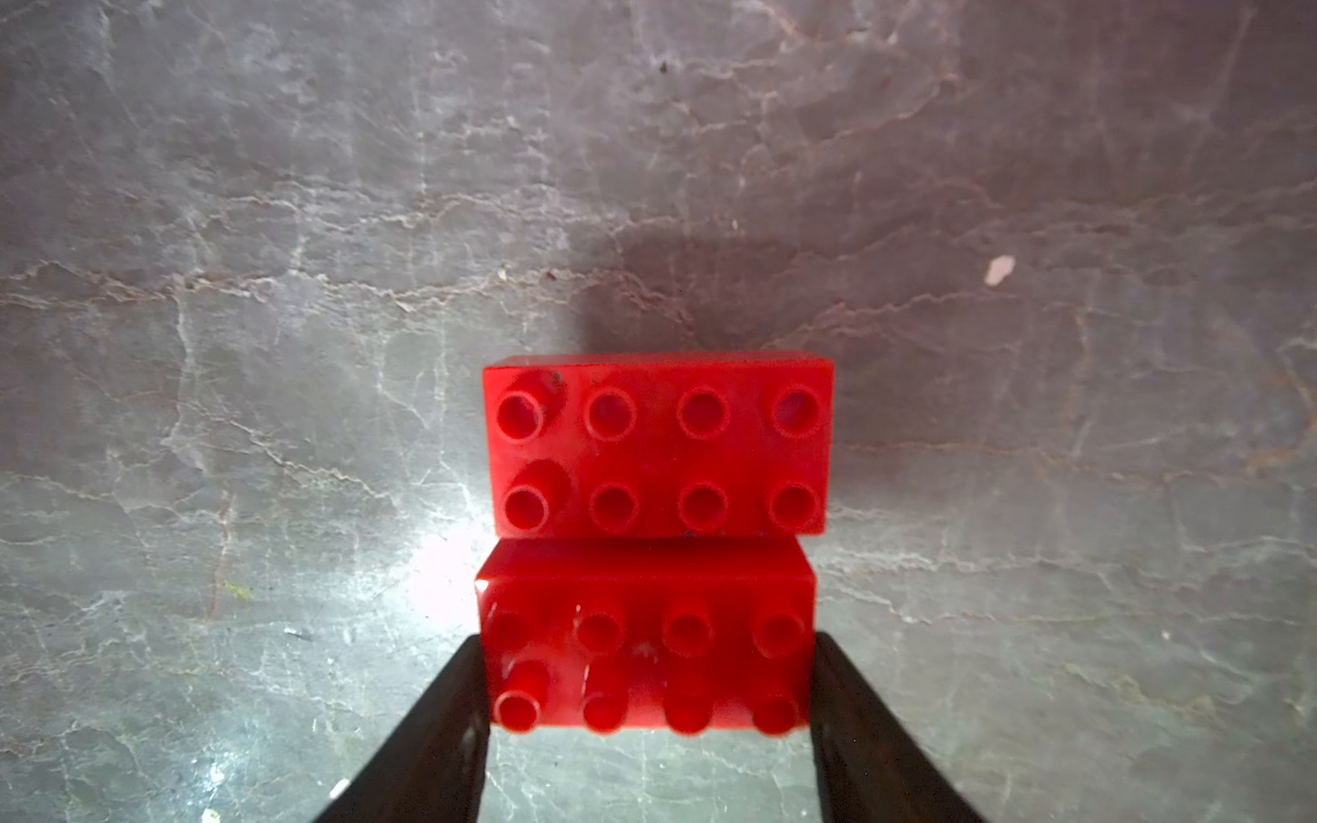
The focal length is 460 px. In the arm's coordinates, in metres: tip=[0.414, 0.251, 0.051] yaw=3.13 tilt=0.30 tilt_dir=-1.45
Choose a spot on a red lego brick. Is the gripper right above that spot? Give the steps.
Red lego brick: at (633, 444)
Where the gripper would land: (653, 666)
Error right in the image: about -0.004 m
Error up in the image: about 0.045 m
Image right, in the arm's axes = (cos(yaw), sin(yaw)) = (cos(3.13), sin(3.13)) = (-1.000, 0.012)
Image up, in the arm's axes = (-sin(yaw), cos(yaw)) = (-0.012, -1.000)
Move = error right * image right + error up * image up = -0.004 * (-1.000, 0.012) + 0.045 * (-0.012, -1.000) = (0.003, -0.045) m
Goal = tip + move = (0.414, 0.251) + (0.003, -0.045) = (0.417, 0.206) m
Length of the move = sqrt(0.003^2 + (-0.045)^2) = 0.045 m
Lined up (within 0.02 m)? 0.045 >= 0.02, so no
